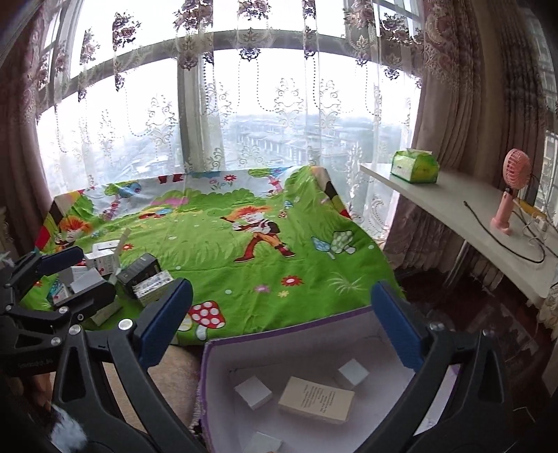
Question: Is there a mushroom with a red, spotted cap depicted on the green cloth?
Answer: Yes, a mushroom with a red, spotted cap is depicted on the green cloth.

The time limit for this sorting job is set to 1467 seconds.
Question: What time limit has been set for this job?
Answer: The time limit for this job is 1467 seconds.

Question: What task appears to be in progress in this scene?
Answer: Small boxes appear to be being moved between a pile on a covered surface and an open container.

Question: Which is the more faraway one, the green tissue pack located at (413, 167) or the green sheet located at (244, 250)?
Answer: the green tissue pack

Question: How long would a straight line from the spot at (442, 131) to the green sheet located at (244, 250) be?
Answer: 88.3 centimeters

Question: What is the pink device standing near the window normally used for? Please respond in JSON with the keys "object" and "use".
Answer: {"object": "fan", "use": "blowing air to cool people"}

